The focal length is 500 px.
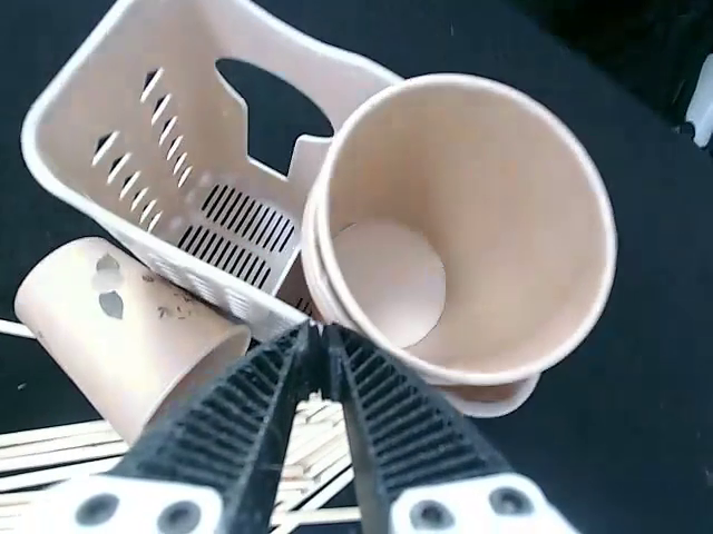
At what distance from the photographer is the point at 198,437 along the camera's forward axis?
9.1 centimetres

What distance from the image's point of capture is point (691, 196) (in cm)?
33.8

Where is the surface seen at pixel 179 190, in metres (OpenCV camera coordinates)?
(-0.093, -0.038, 0.278)

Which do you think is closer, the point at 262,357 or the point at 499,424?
the point at 262,357

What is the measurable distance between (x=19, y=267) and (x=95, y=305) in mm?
96

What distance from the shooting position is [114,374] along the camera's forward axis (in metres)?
0.205

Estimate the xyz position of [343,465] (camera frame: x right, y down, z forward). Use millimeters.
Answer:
(-4, 112, 277)

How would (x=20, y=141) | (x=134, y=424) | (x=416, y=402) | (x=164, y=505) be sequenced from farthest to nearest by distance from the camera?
(x=20, y=141) → (x=134, y=424) → (x=416, y=402) → (x=164, y=505)

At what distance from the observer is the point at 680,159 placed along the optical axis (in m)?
0.340

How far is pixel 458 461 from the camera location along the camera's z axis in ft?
0.288

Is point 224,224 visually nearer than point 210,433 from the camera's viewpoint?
No

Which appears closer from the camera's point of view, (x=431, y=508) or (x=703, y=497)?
(x=431, y=508)

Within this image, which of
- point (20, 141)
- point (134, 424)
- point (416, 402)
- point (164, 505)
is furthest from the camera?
point (20, 141)

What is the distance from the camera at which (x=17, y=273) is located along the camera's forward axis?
270mm

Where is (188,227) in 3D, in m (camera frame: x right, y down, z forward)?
(-0.095, -0.019, 0.297)

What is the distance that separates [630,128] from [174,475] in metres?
0.354

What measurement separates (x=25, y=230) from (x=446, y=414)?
265 millimetres

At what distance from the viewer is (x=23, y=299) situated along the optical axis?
0.701 feet

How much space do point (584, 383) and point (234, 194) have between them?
9.51 inches

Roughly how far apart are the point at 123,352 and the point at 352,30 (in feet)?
0.768

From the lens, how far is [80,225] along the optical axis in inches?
10.93

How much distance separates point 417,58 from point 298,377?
262 millimetres

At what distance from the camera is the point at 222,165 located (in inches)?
11.41
